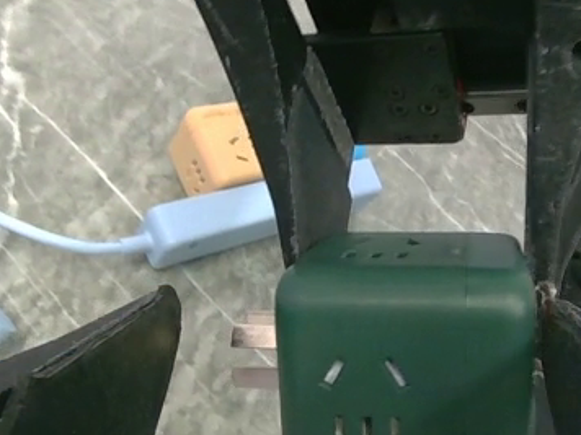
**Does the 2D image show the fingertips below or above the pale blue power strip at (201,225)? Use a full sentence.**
The fingertips appear below the pale blue power strip at (201,225) in the 2D image.

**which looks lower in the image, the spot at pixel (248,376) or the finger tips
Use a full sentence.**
In the image, the spot at pixel (248,376) appears lower than the finger tips.

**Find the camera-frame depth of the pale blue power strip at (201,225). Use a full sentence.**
The picture puts the pale blue power strip at (201,225) at a depth of 38.4 cm.

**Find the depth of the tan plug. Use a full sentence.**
The picture puts the tan plug at a depth of 40.4 cm.

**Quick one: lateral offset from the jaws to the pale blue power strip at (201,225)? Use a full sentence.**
To be in line with the pale blue power strip at (201,225), the fingertips should slide 10.5 cm to the left.

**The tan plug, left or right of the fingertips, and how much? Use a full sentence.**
I need to move sideways to line up with the tan plug, and the move is 10.4 cm to the left.

